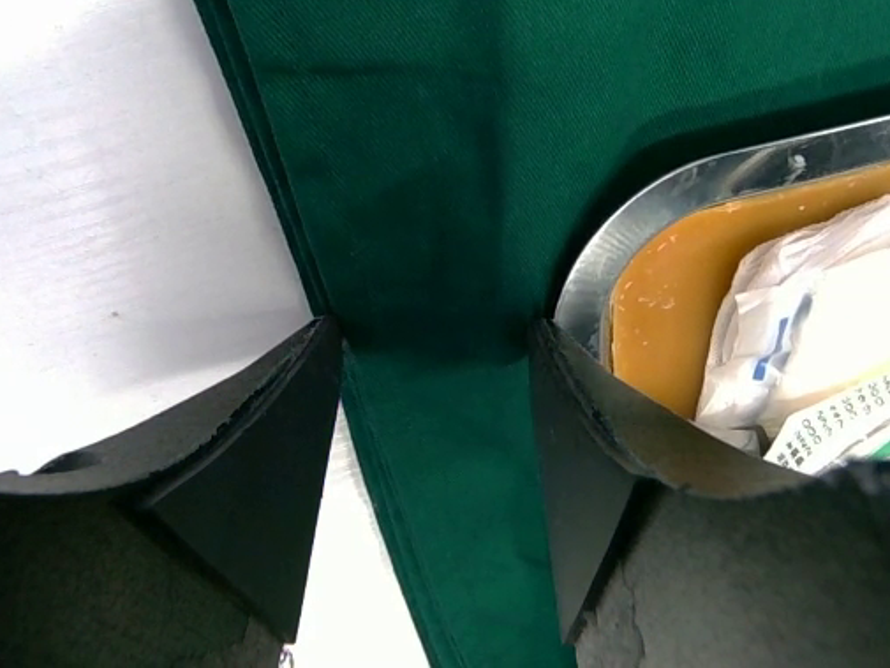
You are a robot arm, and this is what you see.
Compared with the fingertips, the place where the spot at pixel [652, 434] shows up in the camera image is lower.
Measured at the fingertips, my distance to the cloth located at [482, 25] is 6 centimetres.
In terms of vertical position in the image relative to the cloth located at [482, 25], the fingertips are further down.
